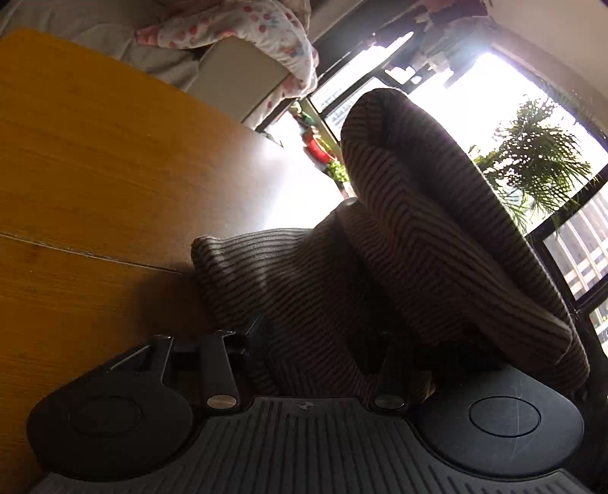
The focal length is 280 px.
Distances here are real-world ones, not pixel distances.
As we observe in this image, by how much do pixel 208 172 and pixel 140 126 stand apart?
8.1cm

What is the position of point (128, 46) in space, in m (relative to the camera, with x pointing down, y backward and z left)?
(-0.515, -0.471, 0.446)

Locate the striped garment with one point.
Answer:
[399, 266]

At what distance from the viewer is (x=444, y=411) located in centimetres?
5.4

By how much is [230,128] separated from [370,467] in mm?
380

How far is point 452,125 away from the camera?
84.65 inches

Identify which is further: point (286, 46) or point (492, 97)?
point (492, 97)

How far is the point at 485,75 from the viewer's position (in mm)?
1909

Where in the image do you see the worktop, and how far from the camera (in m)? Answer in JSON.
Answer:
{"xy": [95, 160], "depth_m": 0.151}

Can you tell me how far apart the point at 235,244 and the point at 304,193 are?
250 mm

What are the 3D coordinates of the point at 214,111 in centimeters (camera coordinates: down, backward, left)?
(-18.7, -33.5, 12.2)

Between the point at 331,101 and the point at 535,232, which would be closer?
the point at 535,232

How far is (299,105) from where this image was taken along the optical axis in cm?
345.4

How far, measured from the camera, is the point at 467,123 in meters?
2.038

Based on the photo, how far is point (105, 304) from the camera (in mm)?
116

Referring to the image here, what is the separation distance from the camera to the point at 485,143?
5.898 feet

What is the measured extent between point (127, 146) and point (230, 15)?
1.935ft

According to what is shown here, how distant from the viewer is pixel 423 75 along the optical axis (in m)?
2.402

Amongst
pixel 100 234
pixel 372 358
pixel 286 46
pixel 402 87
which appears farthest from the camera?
pixel 402 87
